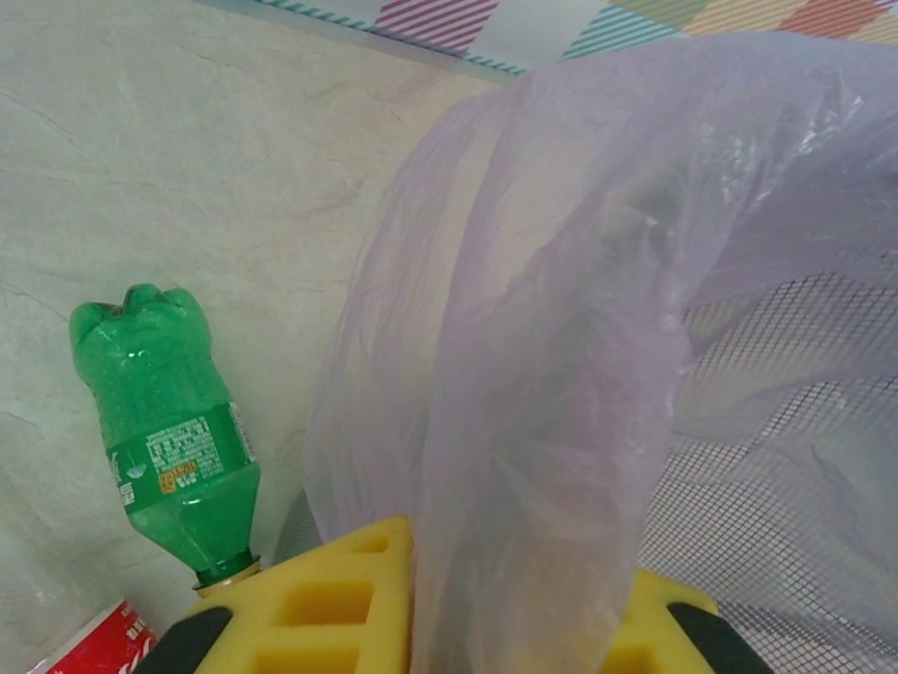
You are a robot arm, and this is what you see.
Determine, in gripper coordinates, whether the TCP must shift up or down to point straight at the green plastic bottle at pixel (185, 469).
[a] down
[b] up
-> a
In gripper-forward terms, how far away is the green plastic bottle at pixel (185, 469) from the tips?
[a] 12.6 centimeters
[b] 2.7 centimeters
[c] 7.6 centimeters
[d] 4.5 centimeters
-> a
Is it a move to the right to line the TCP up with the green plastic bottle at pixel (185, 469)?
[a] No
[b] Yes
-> a
